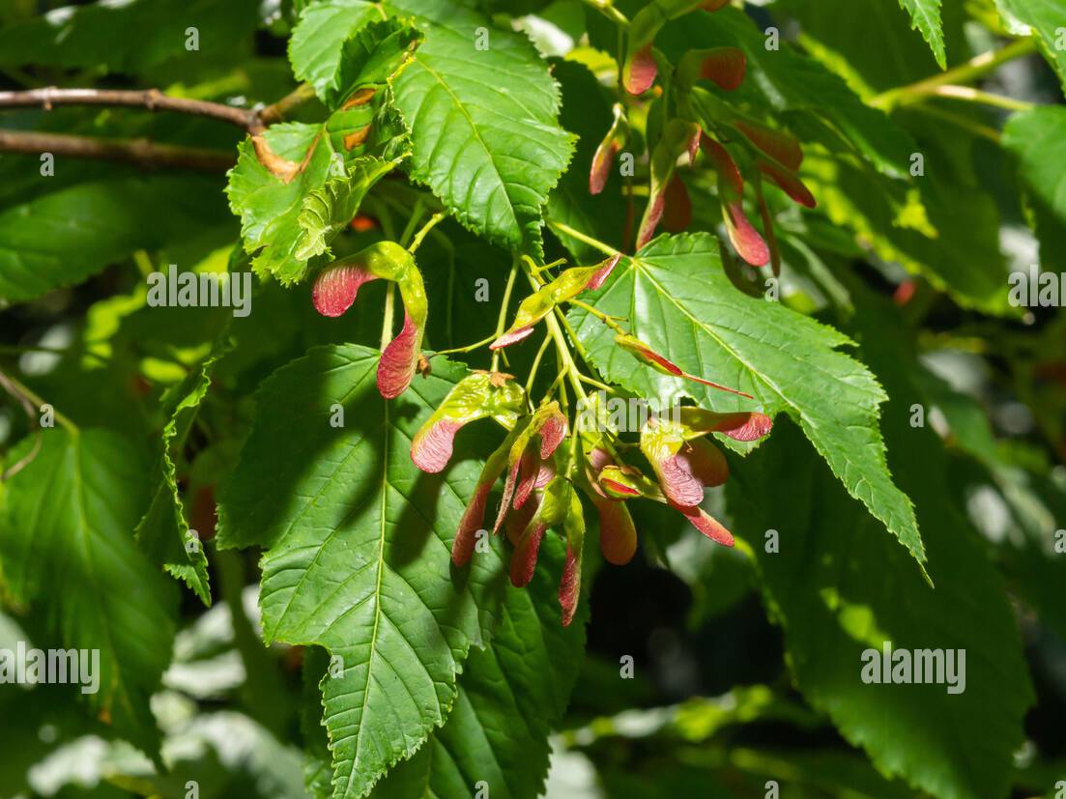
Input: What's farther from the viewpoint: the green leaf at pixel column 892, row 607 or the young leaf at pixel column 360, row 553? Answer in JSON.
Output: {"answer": "green leaf"}
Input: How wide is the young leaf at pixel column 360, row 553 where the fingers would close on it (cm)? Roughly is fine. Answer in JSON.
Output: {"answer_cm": 4}
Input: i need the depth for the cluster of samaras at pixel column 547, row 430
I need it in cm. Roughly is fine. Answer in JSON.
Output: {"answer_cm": 27}
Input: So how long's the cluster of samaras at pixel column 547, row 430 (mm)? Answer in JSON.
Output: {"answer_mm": 75}
